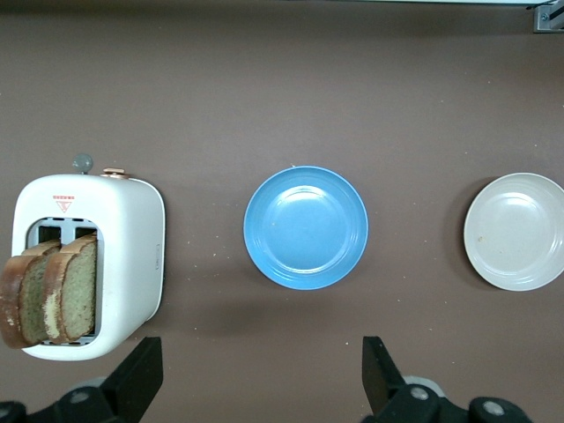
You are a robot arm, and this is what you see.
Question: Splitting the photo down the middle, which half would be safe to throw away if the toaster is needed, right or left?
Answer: right

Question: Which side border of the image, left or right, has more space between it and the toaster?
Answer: right

